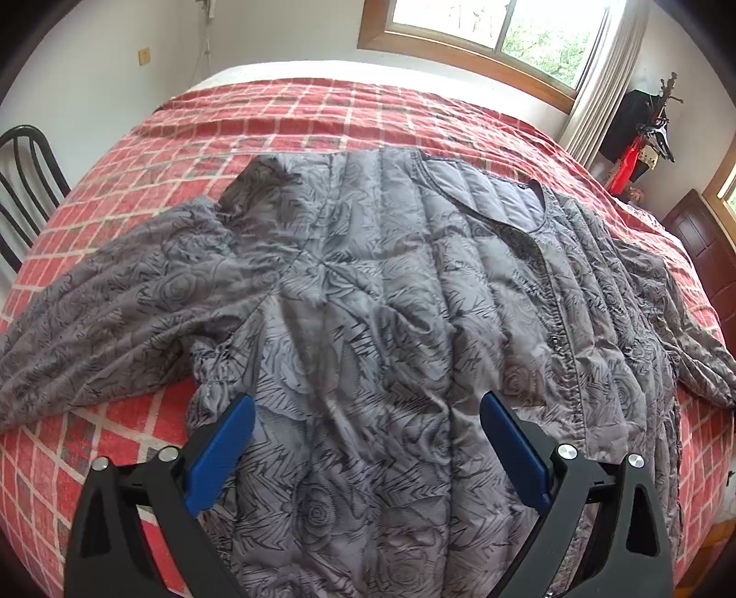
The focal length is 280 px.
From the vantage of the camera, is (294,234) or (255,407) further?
(294,234)

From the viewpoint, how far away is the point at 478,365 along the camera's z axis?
0.469 feet

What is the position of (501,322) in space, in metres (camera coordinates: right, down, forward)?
(0.082, 0.006, 0.161)

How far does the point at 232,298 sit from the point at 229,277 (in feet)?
0.050

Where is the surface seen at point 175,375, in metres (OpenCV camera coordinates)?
(-0.116, 0.038, 0.139)

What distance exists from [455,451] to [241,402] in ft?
0.330

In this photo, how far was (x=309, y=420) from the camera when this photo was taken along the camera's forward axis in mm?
125

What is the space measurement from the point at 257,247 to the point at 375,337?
0.101 metres

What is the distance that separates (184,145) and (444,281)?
15.62 inches

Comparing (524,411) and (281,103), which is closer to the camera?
(524,411)

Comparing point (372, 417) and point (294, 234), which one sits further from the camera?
point (294, 234)

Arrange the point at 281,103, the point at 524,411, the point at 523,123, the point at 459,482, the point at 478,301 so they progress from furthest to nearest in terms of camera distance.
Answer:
the point at 523,123 > the point at 281,103 > the point at 478,301 > the point at 524,411 > the point at 459,482

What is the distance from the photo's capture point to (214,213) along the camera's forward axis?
19.2 centimetres

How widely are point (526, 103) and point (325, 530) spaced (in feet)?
6.915

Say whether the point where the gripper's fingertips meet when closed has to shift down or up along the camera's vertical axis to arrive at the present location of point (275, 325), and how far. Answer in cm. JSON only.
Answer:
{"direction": "up", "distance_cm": 2.8}

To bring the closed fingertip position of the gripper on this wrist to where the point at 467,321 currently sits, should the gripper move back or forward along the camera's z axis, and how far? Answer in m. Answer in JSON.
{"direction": "forward", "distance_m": 0.024}

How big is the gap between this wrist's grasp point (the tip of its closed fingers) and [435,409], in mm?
36

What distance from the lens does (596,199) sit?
1.206 ft

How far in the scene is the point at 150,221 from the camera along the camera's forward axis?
0.569 ft

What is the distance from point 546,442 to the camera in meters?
0.070

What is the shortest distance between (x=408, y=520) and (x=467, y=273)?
0.502 ft

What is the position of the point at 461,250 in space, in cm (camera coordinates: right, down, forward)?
(6.8, -4.5, 19.4)

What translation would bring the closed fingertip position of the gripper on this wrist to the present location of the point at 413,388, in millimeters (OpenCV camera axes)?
(23, 2, 5)

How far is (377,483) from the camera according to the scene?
0.113m

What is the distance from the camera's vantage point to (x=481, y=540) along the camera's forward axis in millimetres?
96

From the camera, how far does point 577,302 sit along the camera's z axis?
187 millimetres

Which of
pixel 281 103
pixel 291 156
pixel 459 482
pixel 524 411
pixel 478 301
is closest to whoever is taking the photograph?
pixel 459 482
